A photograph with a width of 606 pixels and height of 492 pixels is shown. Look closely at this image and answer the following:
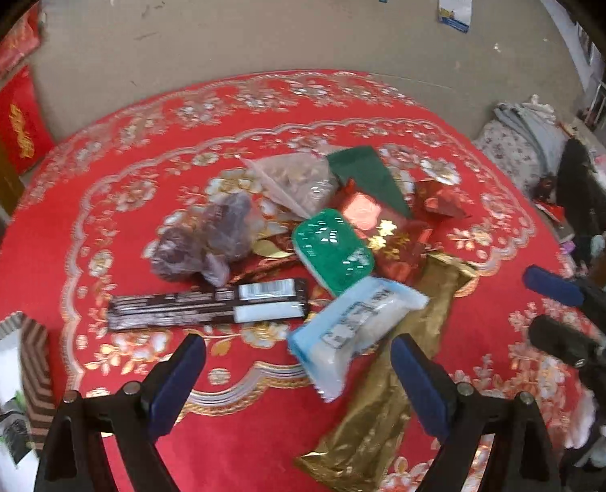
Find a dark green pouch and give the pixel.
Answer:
(366, 175)

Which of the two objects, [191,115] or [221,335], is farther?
[191,115]

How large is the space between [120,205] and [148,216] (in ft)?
0.157

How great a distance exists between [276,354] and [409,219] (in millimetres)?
130

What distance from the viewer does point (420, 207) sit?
0.225 meters

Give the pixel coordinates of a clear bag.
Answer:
[297, 179]

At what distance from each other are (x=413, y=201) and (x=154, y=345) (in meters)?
0.256

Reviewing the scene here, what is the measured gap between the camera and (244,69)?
0.454 meters

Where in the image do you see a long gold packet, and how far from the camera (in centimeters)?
(386, 373), 11.5 centimeters

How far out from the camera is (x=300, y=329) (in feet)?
0.432

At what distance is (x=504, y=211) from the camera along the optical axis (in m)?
0.250

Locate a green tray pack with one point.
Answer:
(334, 248)

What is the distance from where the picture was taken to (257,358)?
0.444ft

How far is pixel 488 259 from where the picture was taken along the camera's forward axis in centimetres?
19.8

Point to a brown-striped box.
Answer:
(23,377)

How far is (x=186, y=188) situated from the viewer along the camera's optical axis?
0.711 feet

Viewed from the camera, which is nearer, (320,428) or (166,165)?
(320,428)

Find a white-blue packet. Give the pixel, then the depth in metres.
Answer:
(354, 324), 0.121 metres

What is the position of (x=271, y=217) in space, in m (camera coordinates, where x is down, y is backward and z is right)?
(-0.024, -0.202, -0.026)

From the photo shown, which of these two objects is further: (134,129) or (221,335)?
(134,129)

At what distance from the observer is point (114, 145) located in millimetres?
275

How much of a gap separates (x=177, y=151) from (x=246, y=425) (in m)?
0.288

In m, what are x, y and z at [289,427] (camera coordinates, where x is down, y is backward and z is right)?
(0.102, -0.112, -0.007)
